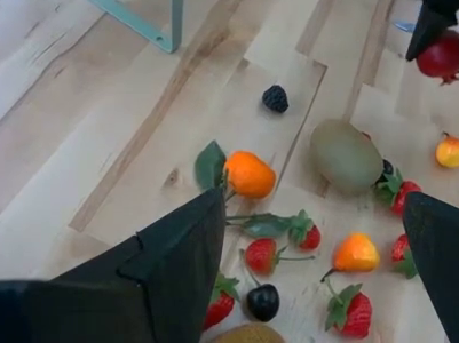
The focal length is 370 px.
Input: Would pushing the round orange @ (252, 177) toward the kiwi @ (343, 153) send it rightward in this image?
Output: Yes.
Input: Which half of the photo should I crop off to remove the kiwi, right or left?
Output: Right.
